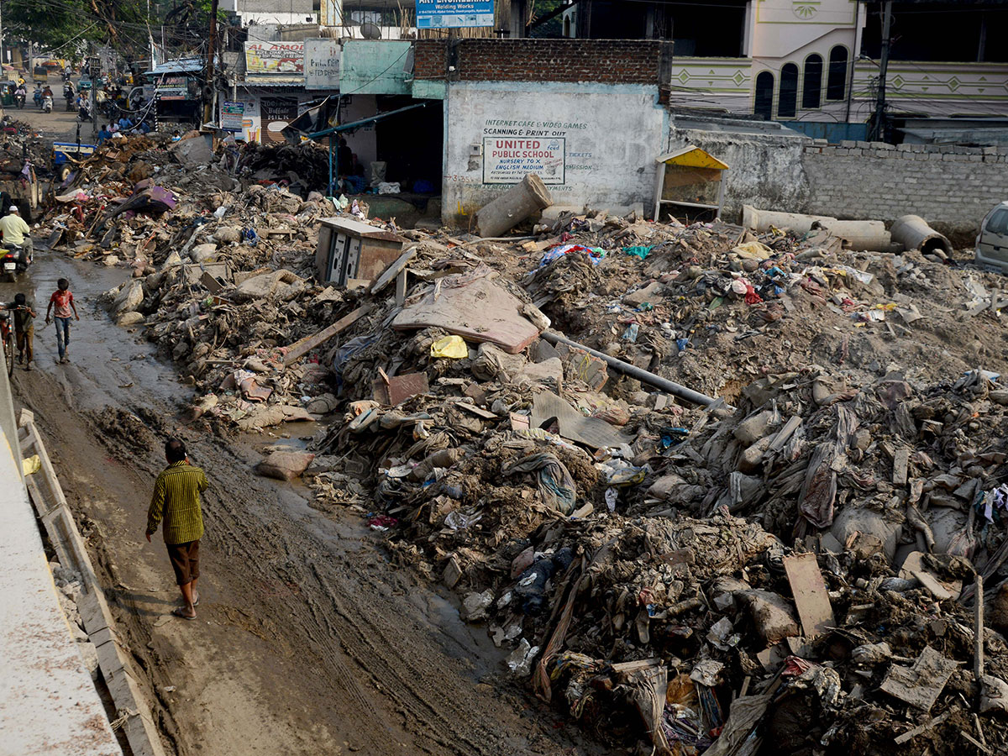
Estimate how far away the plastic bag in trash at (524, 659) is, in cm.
652.0
